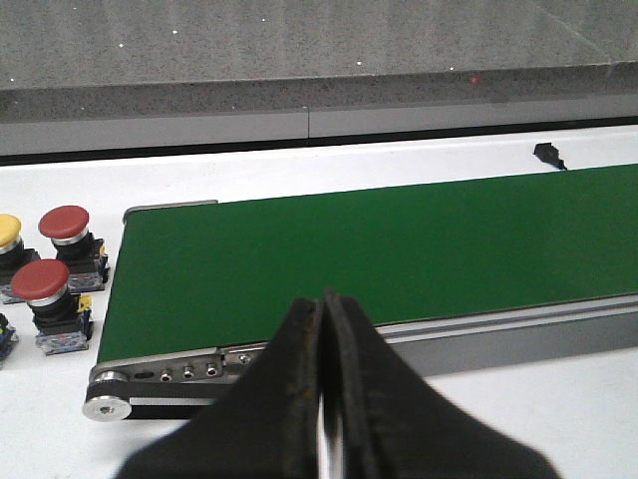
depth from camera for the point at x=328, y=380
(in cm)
11.1cm.

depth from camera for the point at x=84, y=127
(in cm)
57.1cm.

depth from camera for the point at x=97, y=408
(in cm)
29.3cm.

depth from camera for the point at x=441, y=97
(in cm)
59.7cm.

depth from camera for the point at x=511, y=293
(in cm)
35.7cm.

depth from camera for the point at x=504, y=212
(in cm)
42.6cm.

